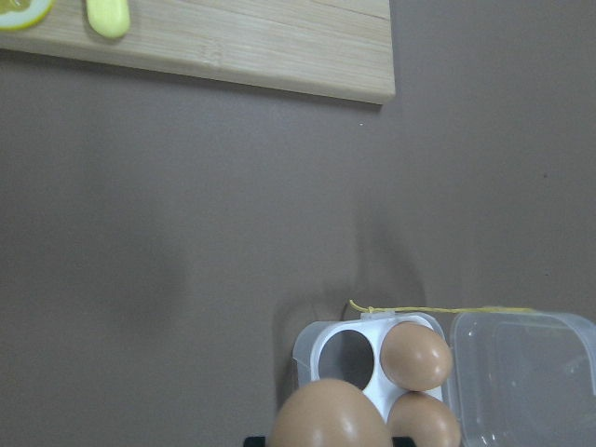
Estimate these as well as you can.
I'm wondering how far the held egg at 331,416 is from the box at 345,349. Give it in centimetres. about 16.8 cm
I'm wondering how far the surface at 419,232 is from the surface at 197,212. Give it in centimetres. about 17.8 cm
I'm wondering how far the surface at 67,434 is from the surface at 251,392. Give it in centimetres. about 10.4 cm
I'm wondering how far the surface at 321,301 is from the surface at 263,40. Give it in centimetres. about 18.4 cm
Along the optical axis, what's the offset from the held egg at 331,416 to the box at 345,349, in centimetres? about 16.4 cm
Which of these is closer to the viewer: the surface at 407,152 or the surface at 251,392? the surface at 251,392
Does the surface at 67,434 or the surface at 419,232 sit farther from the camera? the surface at 419,232
